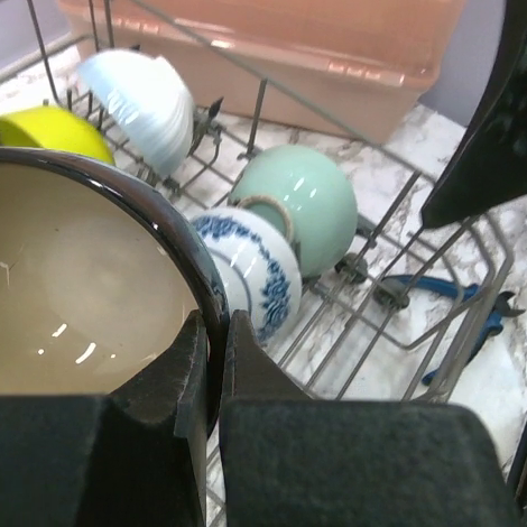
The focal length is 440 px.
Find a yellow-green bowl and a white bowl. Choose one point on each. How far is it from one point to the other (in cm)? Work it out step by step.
Yellow-green bowl: at (52, 128), depth ≈ 32.1 cm
White bowl: at (253, 259), depth ≈ 30.8 cm
Difference across the image ≈ 17.7 cm
Depth difference = 32.1 − 30.8 = 1.3 cm
Straight-line distance = √(difference across the image² + depth difference²) = √(17.7² + 1.3²) = 17.7 cm
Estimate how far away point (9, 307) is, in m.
0.166
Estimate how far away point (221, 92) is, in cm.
53.5
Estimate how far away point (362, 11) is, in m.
0.426
